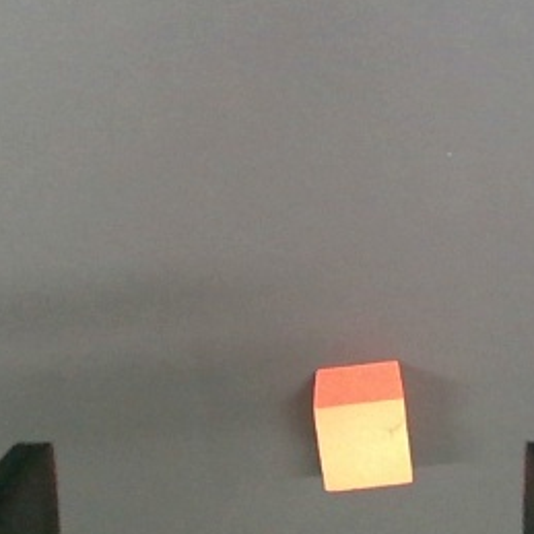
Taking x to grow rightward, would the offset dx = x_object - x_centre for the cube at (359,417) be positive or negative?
positive
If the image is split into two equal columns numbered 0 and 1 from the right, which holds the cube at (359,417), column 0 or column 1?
column 0
